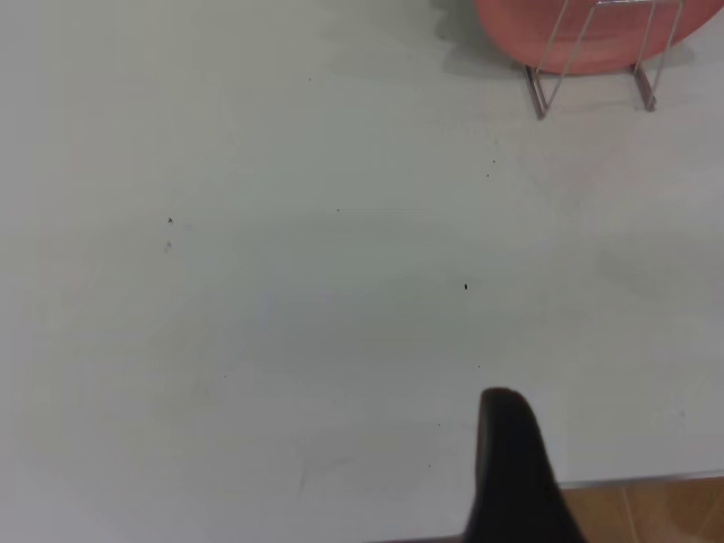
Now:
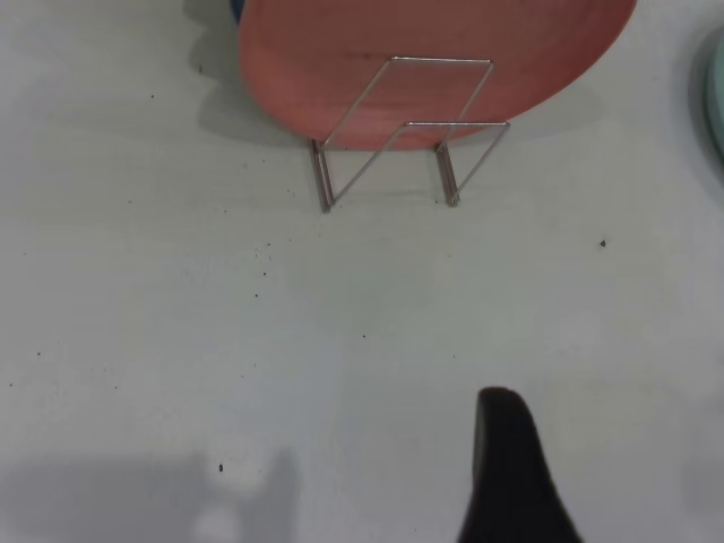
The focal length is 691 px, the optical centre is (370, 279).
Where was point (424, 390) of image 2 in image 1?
[633, 233]
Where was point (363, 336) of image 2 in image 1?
[578, 198]
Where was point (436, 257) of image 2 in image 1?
[635, 143]
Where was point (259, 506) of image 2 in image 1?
[504, 307]
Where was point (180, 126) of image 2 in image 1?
[430, 72]
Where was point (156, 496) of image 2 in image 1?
[428, 297]
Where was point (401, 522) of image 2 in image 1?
[621, 321]
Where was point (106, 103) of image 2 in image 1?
[381, 62]
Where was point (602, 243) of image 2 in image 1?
out of view
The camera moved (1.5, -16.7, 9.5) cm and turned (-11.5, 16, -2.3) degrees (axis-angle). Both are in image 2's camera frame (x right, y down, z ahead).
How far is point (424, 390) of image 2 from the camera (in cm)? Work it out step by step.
In image 1: (633, 233)
Lens distortion: small
Corrected for the turn = (633, 233) rotated by (11.5, -16, 2.3) degrees = (437, 103)
Parallax in y = 103 - 390 = -287 px
Pixels from centre = 103 - 279 = -176 px
Depth = (focal length * move down - pixels from centre * move ahead) / parallax = (691 * (-16.7) - (-176) * 9.5) / (-287) = (-11539.7 - (-1672)) / (-287) = -9867.7 / (-287) = 34.4 cm
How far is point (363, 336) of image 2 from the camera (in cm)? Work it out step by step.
In image 1: (578, 198)
Lens distortion: small
Corrected for the turn = (578, 198) rotated by (11.5, -16, 2.3) degrees = (389, 63)
Parallax in y = 63 - 336 = -273 px
Pixels from centre = 63 - 279 = -216 px
Depth = (focal length * move down - pixels from centre * move ahead) / parallax = (691 * (-16.7) - (-216) * 9.5) / (-273) = (-11539.7 - (-2052)) / (-273) = -9487.7 / (-273) = 34.8 cm
